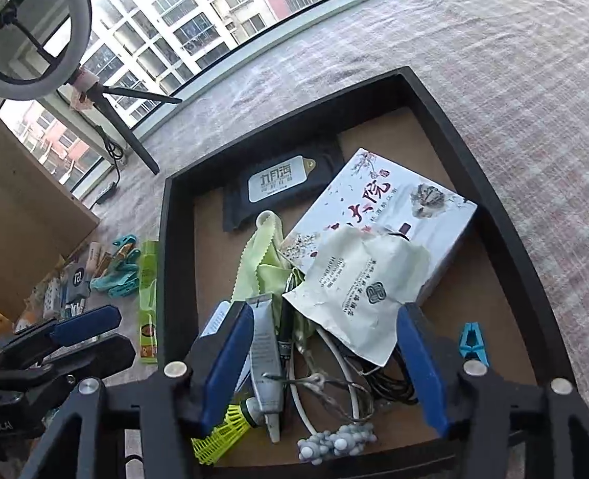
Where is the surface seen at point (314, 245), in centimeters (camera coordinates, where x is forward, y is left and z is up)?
(25.2, -1.6, -0.5)

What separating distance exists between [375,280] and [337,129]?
213mm

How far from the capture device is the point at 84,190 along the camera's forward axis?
0.599 metres

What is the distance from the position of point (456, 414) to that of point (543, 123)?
32.6 centimetres

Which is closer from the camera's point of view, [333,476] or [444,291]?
[333,476]

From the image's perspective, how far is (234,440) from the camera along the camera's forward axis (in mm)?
223

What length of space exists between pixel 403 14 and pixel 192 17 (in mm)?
376

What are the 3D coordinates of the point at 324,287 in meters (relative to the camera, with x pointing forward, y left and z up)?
(0.226, -0.022, -0.035)

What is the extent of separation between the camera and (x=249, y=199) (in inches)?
13.45

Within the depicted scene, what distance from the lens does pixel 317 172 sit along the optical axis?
12.39 inches

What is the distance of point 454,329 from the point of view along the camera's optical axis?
21.2 centimetres

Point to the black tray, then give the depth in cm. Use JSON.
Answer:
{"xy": [175, 268], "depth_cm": 32.8}

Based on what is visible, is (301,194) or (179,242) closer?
(301,194)

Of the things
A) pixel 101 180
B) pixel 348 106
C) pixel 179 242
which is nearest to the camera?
pixel 348 106

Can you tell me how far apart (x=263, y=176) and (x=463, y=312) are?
0.246 m

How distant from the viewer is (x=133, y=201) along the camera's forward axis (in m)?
0.491

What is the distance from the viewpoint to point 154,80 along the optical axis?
520mm

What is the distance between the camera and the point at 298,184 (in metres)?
0.318

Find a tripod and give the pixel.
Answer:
(26, 22)

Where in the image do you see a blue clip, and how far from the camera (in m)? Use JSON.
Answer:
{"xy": [473, 343], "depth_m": 0.193}
